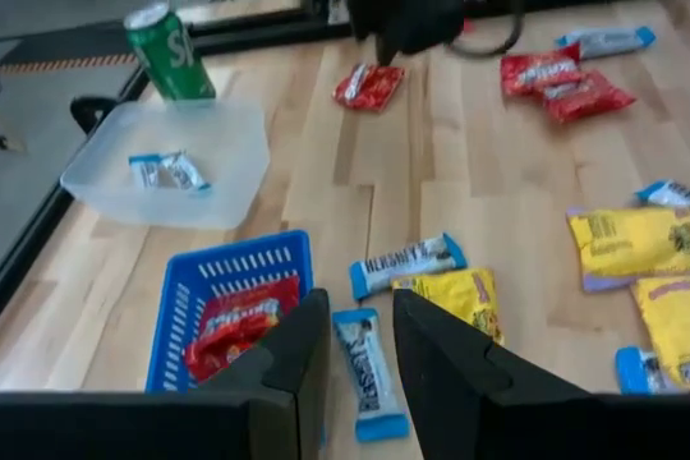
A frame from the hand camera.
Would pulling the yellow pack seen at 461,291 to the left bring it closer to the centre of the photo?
yes
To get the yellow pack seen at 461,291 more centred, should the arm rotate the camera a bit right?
yes
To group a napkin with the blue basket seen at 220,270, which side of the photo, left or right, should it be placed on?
left
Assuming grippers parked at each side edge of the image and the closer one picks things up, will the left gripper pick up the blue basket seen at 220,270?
yes
